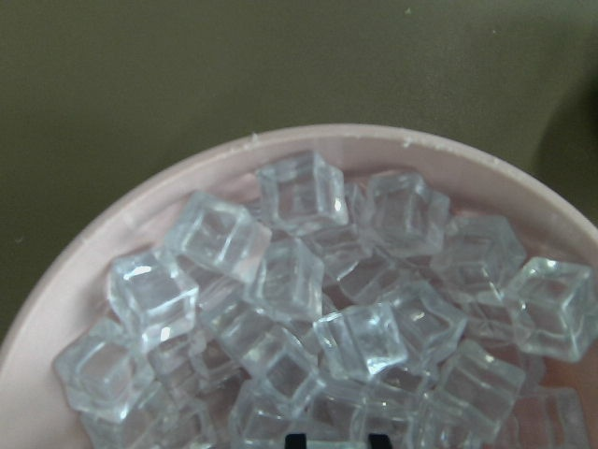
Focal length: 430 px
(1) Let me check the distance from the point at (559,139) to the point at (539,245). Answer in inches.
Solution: I'd say 4.9 inches.
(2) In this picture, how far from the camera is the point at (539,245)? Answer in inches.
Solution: Its depth is about 5.2 inches.
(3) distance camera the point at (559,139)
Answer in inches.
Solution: That's 8.9 inches.
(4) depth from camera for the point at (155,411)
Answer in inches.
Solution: Maybe 6.2 inches.
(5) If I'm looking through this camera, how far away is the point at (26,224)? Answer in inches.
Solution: It's roughly 8.3 inches from the lens.
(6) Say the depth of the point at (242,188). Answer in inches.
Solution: Around 5.2 inches.
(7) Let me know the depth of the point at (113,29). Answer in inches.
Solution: 8.6 inches from the camera.
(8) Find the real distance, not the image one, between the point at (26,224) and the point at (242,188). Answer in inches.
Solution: Around 5.5 inches.
